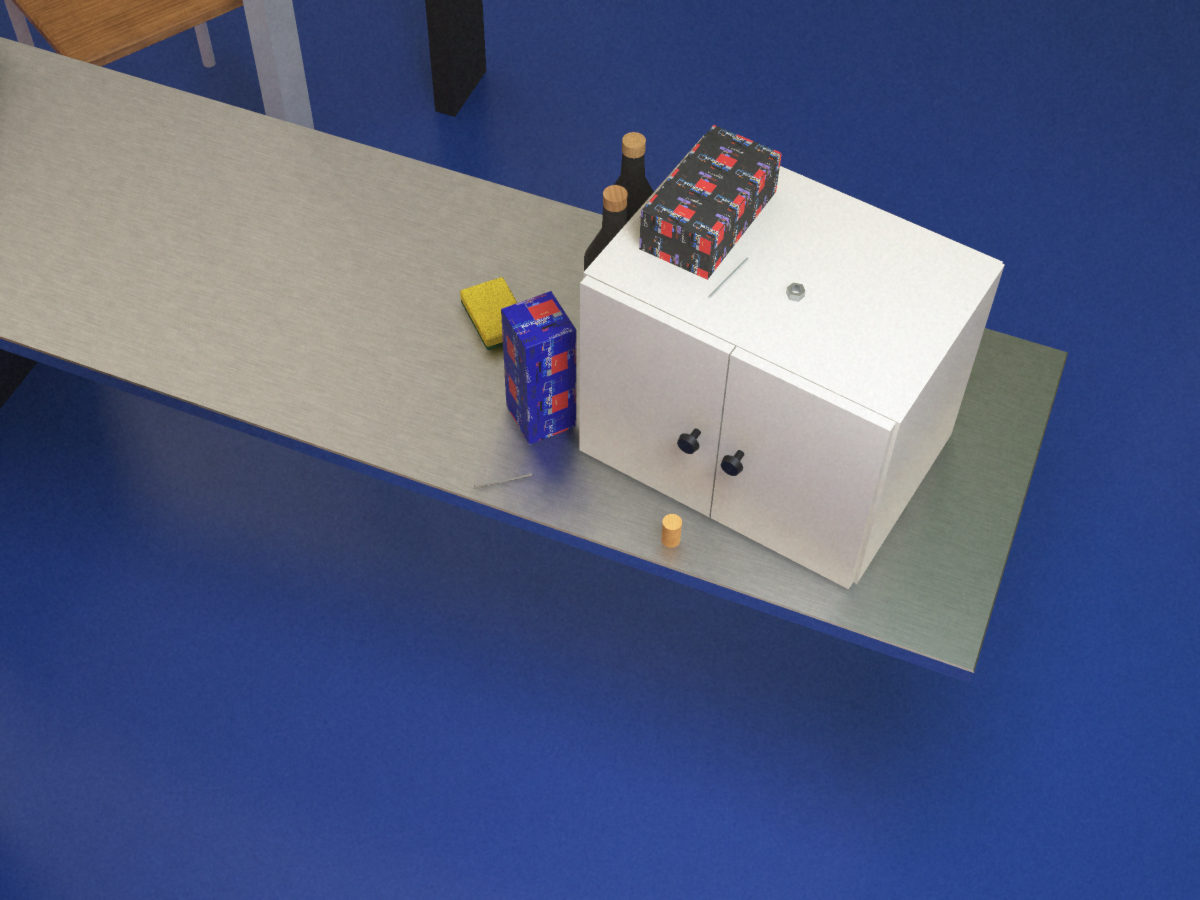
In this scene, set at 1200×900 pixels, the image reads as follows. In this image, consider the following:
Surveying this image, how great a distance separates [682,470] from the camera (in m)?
1.990

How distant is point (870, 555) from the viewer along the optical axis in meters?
1.970

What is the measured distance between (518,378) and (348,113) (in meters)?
1.705

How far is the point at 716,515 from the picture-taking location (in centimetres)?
202.0

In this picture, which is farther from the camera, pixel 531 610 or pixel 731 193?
pixel 531 610

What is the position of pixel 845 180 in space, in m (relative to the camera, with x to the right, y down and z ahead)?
(0.531, -0.582, 3.425)

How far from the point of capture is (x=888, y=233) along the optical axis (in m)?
1.887

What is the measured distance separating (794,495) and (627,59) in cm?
201.1

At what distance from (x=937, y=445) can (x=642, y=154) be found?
534mm

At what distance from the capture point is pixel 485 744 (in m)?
2.615

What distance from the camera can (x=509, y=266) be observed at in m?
2.294

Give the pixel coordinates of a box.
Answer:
(709,201)

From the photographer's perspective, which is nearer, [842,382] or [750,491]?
[842,382]

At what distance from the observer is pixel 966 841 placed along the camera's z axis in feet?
8.284

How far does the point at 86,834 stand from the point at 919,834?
1324 mm

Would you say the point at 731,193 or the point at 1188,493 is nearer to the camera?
the point at 731,193

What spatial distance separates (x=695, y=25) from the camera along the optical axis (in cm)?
373.2

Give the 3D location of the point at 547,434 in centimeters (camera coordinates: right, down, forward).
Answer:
(-7.0, -2.1, 210.3)
